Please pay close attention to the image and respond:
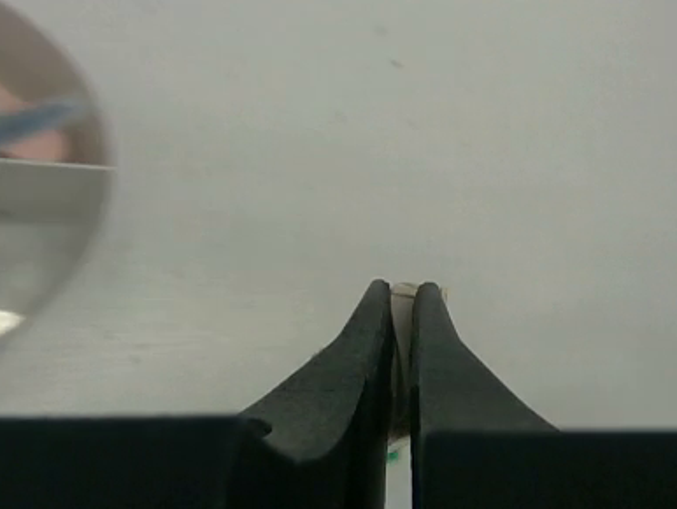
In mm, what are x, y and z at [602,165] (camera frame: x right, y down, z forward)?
(234, -79, 580)

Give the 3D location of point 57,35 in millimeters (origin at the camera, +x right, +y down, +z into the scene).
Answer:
(-149, -117, 383)

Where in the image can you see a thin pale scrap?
(404,292)

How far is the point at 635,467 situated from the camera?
0.04m

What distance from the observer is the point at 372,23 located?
0.49 m

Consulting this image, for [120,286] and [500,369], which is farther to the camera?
[500,369]

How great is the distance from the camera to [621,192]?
0.59 m

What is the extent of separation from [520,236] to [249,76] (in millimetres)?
230

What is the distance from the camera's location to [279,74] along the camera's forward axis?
17.44 inches

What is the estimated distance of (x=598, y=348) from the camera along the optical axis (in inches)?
20.74

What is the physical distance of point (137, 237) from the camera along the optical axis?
1.243ft

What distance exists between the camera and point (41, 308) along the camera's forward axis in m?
0.35

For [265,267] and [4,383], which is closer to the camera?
[4,383]

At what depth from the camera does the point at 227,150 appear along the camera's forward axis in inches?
16.32

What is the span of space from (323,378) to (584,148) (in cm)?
53.5

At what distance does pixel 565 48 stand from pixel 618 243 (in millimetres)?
184

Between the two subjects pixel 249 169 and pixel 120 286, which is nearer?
pixel 120 286

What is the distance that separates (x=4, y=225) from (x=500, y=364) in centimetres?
31.4
